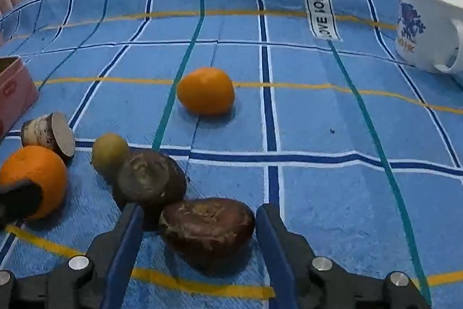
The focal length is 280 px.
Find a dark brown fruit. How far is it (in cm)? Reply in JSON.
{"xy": [208, 231], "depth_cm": 10.5}
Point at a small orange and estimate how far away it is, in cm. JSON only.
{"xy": [39, 165], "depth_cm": 13.7}
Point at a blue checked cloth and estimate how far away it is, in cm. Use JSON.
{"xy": [397, 166], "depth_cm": 14.1}
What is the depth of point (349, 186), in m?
0.136
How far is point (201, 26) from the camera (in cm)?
31.4
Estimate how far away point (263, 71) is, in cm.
23.1
